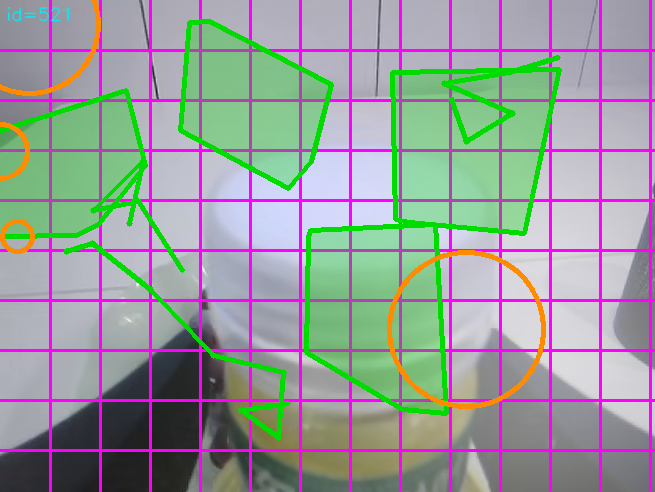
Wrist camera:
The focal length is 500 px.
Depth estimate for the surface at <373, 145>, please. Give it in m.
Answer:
roughly 0.687 meters
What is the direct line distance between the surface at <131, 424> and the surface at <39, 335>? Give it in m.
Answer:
roughly 0.328 meters
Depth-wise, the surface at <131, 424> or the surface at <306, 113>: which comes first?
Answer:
the surface at <131, 424>
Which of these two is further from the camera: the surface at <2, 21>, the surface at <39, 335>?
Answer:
the surface at <2, 21>
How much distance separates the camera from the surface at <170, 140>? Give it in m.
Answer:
roughly 0.718 meters
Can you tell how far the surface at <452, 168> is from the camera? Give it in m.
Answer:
roughly 0.582 meters
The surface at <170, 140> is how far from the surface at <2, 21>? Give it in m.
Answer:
roughly 0.391 meters
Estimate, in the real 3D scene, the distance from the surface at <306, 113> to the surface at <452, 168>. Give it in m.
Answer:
roughly 0.331 meters
